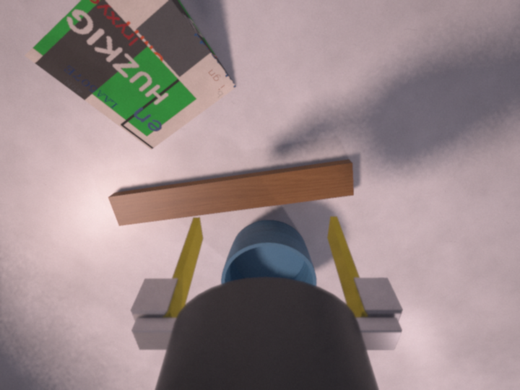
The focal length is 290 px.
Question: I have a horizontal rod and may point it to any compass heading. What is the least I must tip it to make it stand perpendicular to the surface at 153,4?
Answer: 58 deg

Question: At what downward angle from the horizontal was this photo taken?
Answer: 68 deg

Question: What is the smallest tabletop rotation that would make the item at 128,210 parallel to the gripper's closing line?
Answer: 8 deg

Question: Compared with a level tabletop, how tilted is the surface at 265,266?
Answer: 0 deg

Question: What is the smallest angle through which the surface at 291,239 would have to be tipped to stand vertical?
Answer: 4 deg

